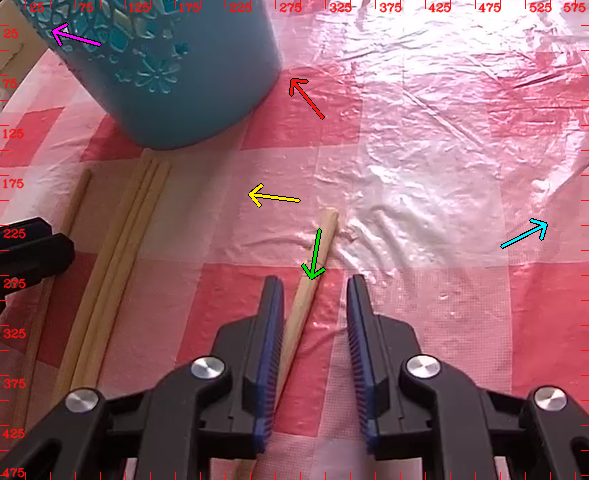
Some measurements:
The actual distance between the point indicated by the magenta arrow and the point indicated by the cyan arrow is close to 8.0 inches.
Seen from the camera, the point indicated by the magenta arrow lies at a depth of 5.2 inches.
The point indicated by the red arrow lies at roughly 7.8 inches from the camera.
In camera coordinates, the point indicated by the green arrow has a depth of 5.6 inches.
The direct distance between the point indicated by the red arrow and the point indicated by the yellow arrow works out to 2.8 inches.
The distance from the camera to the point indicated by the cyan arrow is 4.8 inches.
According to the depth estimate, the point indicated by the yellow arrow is 6.6 inches from the camera.
